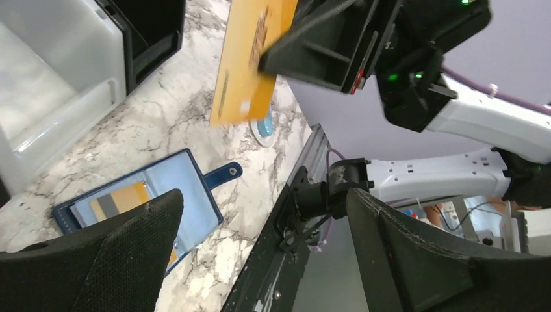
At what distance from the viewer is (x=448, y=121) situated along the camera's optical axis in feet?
1.09

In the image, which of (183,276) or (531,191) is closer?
(183,276)

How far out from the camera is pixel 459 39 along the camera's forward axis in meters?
0.27

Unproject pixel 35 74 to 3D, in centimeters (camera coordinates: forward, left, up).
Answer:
(22.5, 19.6, 6.9)

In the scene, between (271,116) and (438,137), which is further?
(438,137)

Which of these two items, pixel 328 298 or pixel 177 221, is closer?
pixel 177 221

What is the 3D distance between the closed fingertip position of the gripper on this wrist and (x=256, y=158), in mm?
331

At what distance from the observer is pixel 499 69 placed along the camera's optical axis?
1.926ft

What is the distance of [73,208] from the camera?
0.21 meters

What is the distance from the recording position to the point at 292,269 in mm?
465

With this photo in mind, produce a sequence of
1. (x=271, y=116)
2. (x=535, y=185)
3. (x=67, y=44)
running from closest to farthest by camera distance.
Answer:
(x=67, y=44), (x=535, y=185), (x=271, y=116)

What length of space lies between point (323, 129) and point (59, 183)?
655 millimetres

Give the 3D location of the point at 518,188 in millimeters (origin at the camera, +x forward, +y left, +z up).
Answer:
(392, -339, -40)

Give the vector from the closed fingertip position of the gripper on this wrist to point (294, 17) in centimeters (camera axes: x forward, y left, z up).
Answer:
(3.4, -1.8, 11.1)

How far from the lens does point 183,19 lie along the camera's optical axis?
0.32m

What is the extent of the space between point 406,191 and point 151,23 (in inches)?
16.69

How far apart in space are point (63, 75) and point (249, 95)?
0.18 metres

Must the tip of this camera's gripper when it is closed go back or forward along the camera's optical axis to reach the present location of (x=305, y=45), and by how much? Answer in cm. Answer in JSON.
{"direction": "forward", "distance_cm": 3.3}

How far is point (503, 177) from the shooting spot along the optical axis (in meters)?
0.39

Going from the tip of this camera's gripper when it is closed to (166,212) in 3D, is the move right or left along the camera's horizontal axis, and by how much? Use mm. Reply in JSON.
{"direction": "left", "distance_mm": 43}

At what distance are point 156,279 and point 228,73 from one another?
0.10 metres

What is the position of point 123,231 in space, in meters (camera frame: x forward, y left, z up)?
(0.091, 0.050, -0.023)

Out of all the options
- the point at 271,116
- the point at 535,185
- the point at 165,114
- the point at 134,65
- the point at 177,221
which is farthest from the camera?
the point at 271,116

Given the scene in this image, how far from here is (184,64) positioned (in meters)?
0.39

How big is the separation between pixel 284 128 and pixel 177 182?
0.33m

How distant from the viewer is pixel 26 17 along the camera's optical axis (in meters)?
0.21

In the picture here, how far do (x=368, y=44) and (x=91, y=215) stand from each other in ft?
0.83
